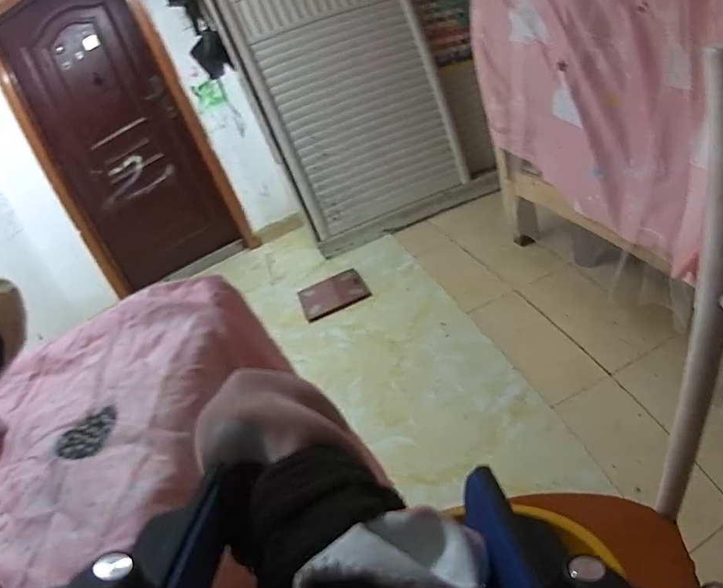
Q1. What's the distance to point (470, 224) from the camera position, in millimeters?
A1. About 2032mm.

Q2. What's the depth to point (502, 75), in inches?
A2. Somewhere near 54.3in.

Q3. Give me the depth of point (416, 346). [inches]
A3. It's 57.2in away.

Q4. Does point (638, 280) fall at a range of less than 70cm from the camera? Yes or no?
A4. no

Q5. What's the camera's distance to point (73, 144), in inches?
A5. I'd say 87.8in.

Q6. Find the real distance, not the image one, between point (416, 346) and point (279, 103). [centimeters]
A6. Straight line: 114.5cm.

